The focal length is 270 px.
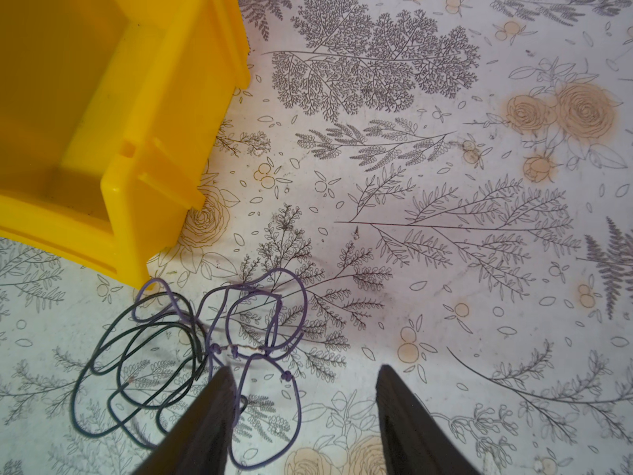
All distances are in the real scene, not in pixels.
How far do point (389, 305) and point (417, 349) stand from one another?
0.096ft

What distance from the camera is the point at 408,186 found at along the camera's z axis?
0.609 feet

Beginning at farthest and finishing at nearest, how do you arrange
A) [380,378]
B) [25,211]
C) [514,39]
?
[514,39], [25,211], [380,378]

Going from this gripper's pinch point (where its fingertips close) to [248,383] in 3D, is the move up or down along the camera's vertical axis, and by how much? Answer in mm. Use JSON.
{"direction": "down", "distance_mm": 35}

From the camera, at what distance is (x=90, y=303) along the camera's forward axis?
0.170 meters

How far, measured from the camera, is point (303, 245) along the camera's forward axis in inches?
6.99

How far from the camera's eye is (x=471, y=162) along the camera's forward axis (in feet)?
0.621

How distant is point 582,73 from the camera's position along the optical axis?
0.664 feet

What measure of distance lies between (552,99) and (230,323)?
0.886 ft

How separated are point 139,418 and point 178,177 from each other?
13.8cm

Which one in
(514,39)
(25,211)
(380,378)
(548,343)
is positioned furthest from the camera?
(514,39)

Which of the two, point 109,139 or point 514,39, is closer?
point 109,139

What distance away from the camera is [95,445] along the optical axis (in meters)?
0.156

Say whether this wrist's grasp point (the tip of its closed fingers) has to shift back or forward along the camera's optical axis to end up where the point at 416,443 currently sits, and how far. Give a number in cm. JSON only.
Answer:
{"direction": "back", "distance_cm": 3.1}

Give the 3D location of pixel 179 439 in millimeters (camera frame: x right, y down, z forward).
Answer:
(-34, 46, 64)

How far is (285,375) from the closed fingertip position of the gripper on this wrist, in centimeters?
7.7

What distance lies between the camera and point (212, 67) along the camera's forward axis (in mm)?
146

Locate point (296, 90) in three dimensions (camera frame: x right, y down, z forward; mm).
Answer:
(-16, -103, 196)

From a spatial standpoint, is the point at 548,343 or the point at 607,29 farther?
the point at 607,29

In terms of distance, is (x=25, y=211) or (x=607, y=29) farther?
(x=607, y=29)

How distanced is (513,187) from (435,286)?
0.279 ft

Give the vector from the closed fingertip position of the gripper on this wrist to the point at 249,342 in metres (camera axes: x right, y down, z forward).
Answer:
(-0.039, 0.012, 0.071)

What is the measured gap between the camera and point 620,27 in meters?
0.209

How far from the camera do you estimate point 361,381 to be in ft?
0.542

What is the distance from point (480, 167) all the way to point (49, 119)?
0.954 ft

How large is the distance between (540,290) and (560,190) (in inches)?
2.60

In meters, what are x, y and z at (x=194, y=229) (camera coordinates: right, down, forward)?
(-0.083, -0.005, 0.178)
